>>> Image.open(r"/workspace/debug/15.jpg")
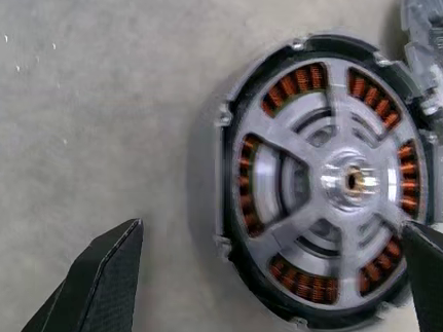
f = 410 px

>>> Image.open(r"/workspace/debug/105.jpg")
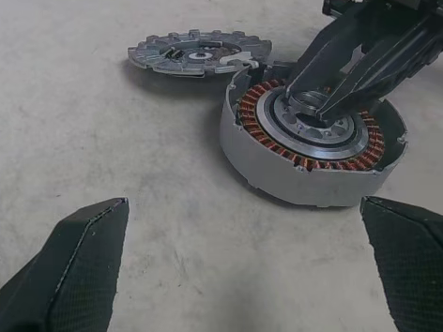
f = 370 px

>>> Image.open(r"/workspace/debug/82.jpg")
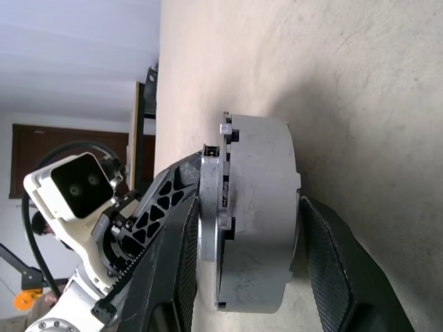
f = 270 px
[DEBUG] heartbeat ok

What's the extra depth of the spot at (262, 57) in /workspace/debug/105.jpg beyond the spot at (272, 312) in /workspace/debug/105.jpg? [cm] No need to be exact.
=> about 7 cm
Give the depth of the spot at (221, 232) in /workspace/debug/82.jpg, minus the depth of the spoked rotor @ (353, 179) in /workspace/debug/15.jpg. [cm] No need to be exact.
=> -4 cm
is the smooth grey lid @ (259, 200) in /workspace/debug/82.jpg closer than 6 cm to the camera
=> no
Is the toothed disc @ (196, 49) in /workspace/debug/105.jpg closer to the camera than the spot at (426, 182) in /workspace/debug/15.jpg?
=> no
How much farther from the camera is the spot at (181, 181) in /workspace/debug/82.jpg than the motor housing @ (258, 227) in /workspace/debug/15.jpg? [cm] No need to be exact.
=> 4 cm
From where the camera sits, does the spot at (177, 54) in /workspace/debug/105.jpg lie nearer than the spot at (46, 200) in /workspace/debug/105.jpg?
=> no
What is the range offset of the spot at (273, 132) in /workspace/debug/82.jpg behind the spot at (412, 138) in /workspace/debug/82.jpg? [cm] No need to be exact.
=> about 2 cm
